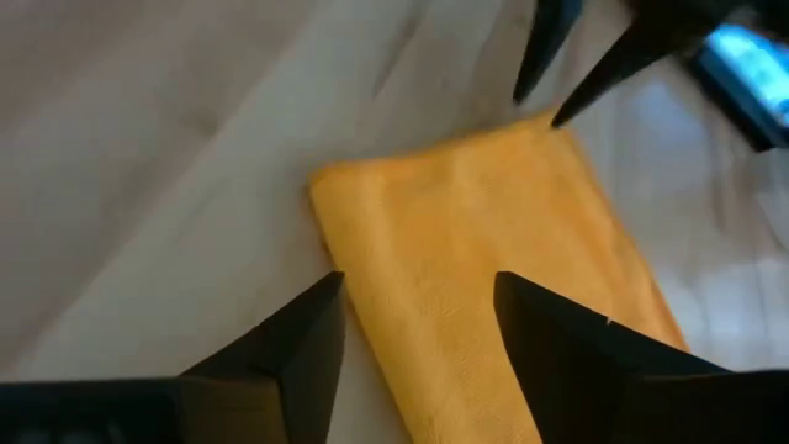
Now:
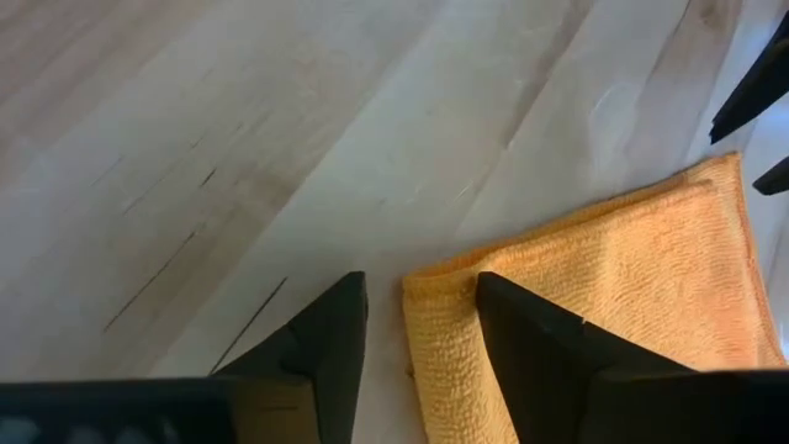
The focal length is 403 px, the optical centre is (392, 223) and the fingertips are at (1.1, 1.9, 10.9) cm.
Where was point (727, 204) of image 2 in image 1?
[557, 140]
